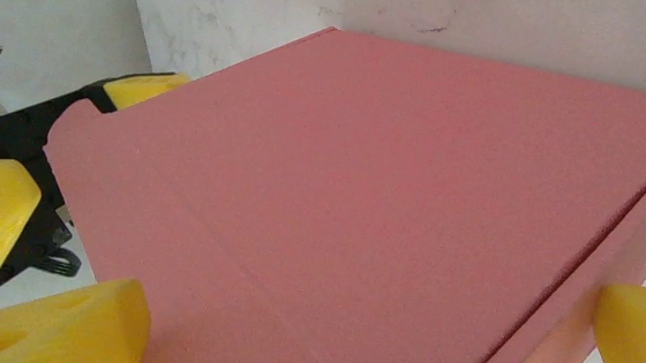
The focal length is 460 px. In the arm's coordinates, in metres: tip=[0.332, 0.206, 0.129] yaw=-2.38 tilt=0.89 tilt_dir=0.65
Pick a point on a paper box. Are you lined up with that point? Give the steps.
Paper box: at (350, 217)
Spot straight below the gripper: (371, 304)
Error right in the picture ≈ -0.026 m
Error up in the picture ≈ 0.004 m
Picture right, in the arm's axes = (cos(yaw), sin(yaw)) = (cos(-2.38), sin(-2.38)) = (-0.724, -0.690)
Picture up, in the arm's axes = (-sin(yaw), cos(yaw)) = (0.690, -0.724)
Move = error right × picture right + error up × picture up = -0.026 × (-0.724, -0.690) + 0.004 × (0.690, -0.724) = (0.022, 0.015) m
Target = tip + move = (0.332, 0.206) + (0.022, 0.015) = (0.354, 0.221) m
Distance to move = √(0.022² + 0.015²) = 0.027 m
Lined up (within 0.02 m)? 0.027 ≥ 0.02, so no
